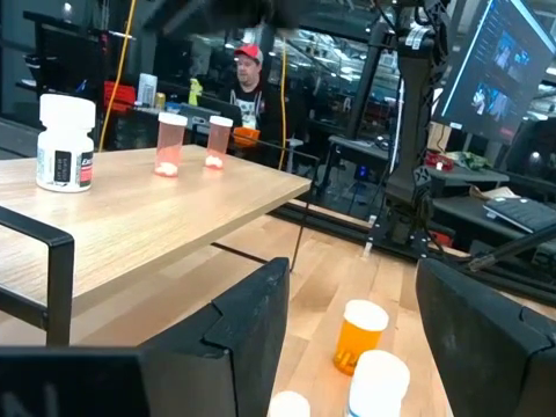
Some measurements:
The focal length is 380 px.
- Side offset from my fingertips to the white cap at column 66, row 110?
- Left by 191 millimeters.
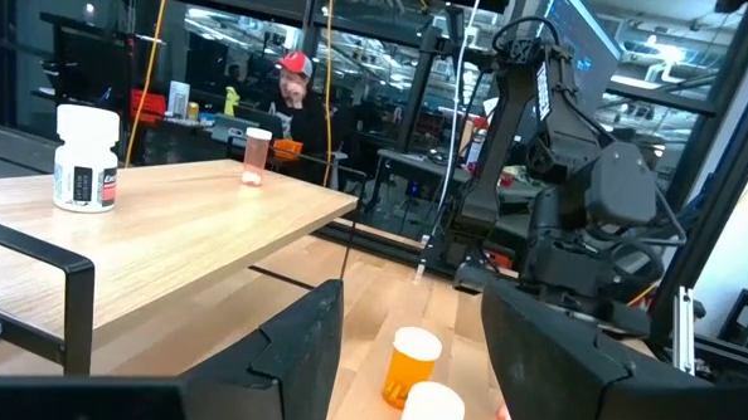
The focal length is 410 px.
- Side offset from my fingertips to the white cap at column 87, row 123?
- Left by 198 millimeters.
